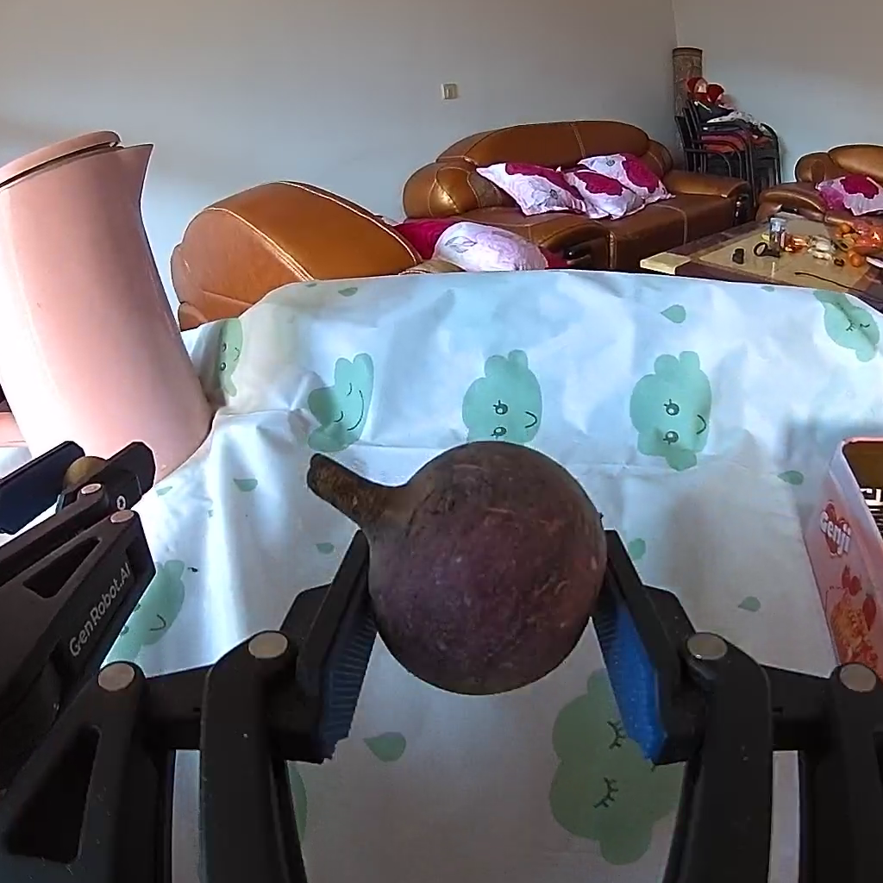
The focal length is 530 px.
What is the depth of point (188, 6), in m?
1.50
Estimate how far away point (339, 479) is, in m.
0.10
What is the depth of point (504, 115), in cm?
276.2
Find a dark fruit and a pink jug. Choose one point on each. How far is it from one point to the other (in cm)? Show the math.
Dark fruit: pixel (487, 550), depth ≈ 8.4 cm
Pink jug: pixel (46, 239), depth ≈ 20.3 cm
Offset across the image ≈ 26.1 cm
Depth offset = 20.3 − 8.4 = 11.9 cm
Total distance = √(offset across the image² + depth offset²) = √(26.1² + 11.9²) = 28.7 cm
